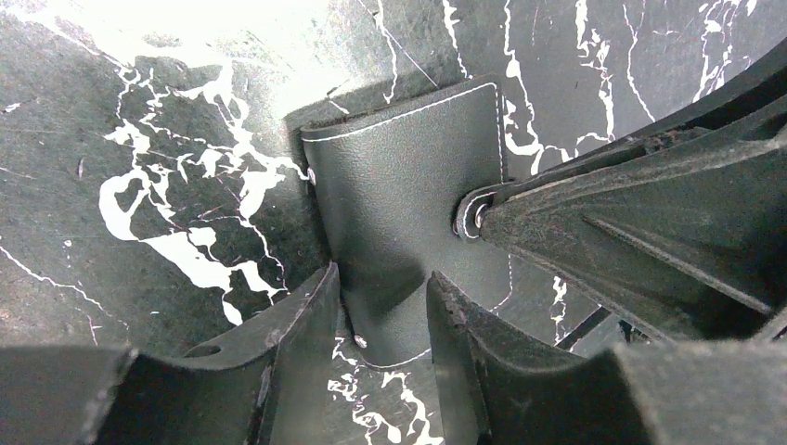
How far should I advance the hand so its fingertips are level with the leather at [400, 159], in cm?
=> ~2.0 cm.
Could you tell me how far to the left or right the leather at [400, 159] is from the fingers, in cm?
=> 0.7 cm right.
